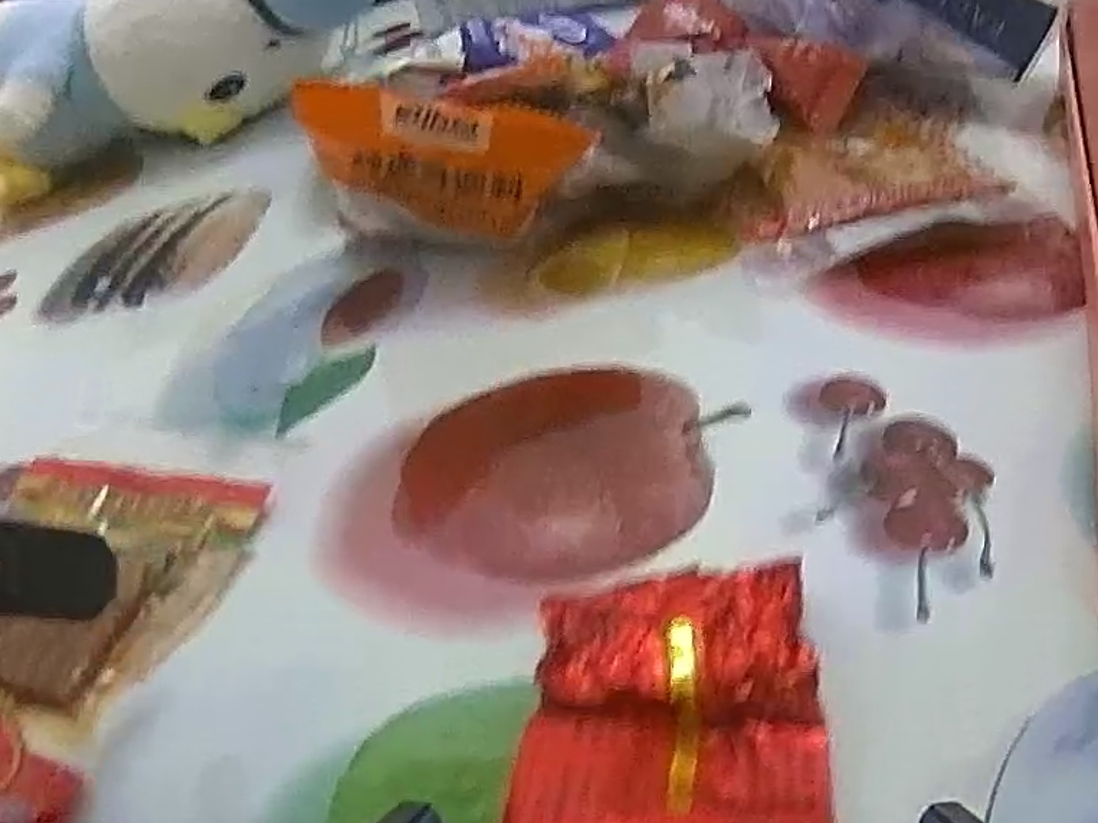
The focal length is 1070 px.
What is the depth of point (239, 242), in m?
0.395
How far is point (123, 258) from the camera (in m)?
0.405
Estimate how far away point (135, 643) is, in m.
0.237
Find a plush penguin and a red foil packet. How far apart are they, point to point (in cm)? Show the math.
Plush penguin: pixel (196, 32), depth ≈ 41.8 cm
Red foil packet: pixel (667, 810), depth ≈ 14.3 cm
Gap in the image plane ≈ 36.2 cm
Depth gap = 41.8 - 14.3 = 27.5 cm
Distance = sqrt(gap in the image plane^2 + depth gap^2) = sqrt(36.2^2 + 27.5^2) = 45.5 cm
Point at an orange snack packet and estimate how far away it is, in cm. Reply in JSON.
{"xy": [435, 167], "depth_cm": 31.6}
